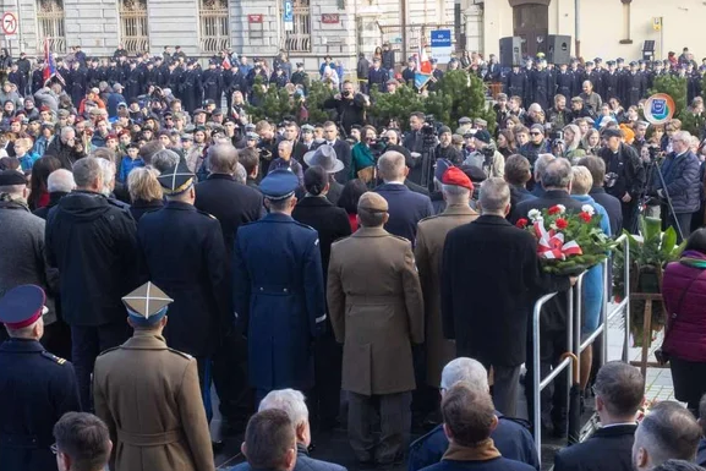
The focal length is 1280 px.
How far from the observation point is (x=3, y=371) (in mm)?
6927

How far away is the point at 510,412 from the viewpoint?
8.56 meters

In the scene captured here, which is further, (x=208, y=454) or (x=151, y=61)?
(x=151, y=61)

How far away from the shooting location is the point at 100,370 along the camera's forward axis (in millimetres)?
6886

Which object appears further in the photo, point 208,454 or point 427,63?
point 427,63

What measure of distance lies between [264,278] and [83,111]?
706 inches

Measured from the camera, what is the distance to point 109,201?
351 inches

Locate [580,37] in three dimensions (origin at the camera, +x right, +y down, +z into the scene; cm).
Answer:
(748, -652, 4175)

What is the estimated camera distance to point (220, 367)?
377 inches

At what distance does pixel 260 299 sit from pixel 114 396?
2059 millimetres

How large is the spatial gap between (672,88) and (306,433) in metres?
17.9

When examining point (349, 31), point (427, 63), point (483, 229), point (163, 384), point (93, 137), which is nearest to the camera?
point (163, 384)

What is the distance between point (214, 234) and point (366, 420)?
1.63m

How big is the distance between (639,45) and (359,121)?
22834 millimetres

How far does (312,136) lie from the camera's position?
16646 mm

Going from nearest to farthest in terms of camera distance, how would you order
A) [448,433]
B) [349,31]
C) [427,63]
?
1. [448,433]
2. [427,63]
3. [349,31]

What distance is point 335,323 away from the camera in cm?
862

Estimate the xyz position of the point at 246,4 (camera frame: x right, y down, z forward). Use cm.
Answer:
(-421, -917, 5109)

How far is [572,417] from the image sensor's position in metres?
8.98

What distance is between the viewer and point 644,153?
16035 mm

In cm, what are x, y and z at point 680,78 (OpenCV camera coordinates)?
(606, -290, 2337)

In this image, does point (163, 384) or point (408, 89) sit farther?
point (408, 89)

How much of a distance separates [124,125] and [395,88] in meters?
4.30
